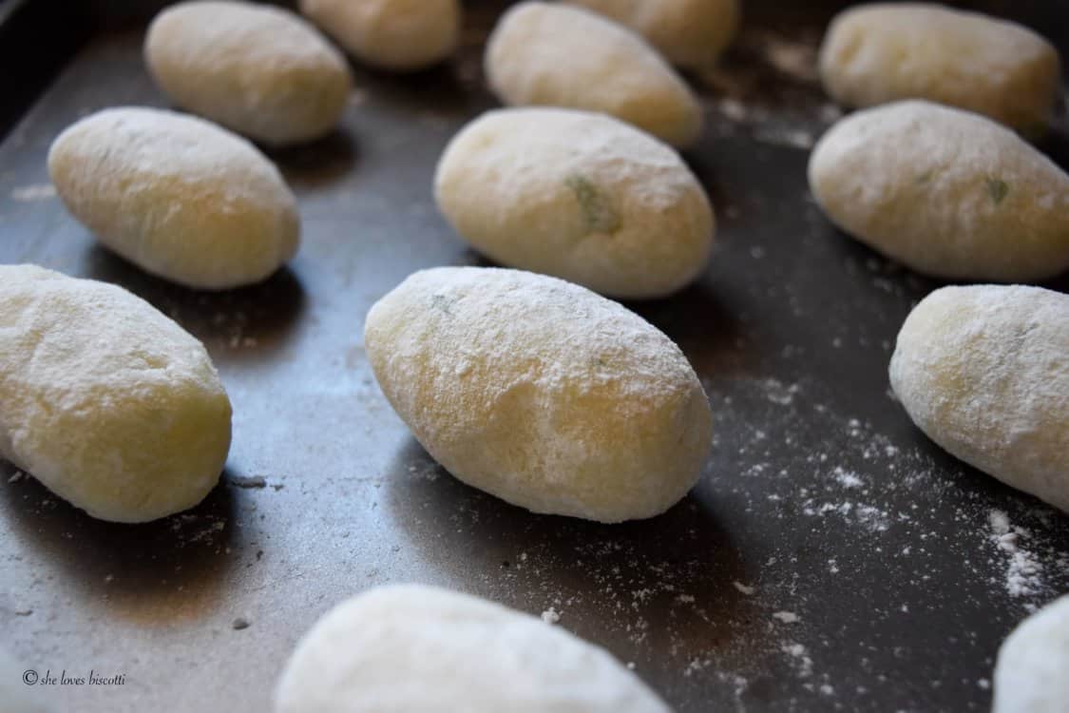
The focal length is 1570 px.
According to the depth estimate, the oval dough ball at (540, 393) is 28 cm from the camera.
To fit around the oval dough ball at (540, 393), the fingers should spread 4 cm.
